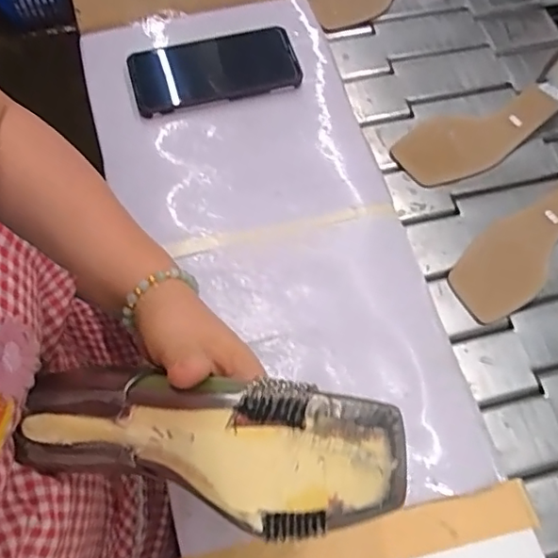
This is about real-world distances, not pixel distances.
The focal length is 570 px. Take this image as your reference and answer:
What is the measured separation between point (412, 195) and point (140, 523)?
1.288ft

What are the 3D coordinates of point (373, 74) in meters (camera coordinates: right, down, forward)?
(0.106, -0.229, 0.646)

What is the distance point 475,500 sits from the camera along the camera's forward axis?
1.331ft

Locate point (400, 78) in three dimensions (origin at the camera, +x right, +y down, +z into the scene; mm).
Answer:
(136, -225, 645)

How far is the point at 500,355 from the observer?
515 millimetres

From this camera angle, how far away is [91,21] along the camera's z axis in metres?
0.60

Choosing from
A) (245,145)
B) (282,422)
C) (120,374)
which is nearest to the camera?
(282,422)

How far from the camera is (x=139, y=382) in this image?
0.30 m

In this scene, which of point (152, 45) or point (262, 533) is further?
point (152, 45)

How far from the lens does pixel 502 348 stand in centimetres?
51.9

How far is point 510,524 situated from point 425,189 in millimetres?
324

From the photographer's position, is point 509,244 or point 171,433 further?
point 509,244

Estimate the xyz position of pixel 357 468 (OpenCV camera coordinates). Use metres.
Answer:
(0.040, 0.098, 0.288)

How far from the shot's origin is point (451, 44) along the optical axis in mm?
672

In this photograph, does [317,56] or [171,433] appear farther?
[317,56]

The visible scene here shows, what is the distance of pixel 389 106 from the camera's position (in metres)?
0.63

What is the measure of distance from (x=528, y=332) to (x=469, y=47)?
13.84 inches

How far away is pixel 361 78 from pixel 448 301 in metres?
0.28

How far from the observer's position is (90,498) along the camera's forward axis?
366mm

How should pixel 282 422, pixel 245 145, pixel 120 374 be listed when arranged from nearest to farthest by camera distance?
pixel 282 422 → pixel 120 374 → pixel 245 145

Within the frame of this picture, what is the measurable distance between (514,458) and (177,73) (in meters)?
0.47

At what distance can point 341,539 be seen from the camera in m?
0.39

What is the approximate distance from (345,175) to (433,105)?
0.17m
